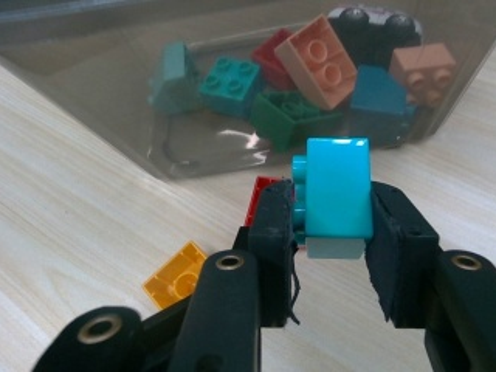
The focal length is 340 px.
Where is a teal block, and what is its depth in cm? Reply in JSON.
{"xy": [174, 98], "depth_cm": 13.9}
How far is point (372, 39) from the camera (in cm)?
12.5
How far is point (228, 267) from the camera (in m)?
0.068
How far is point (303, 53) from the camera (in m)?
0.126
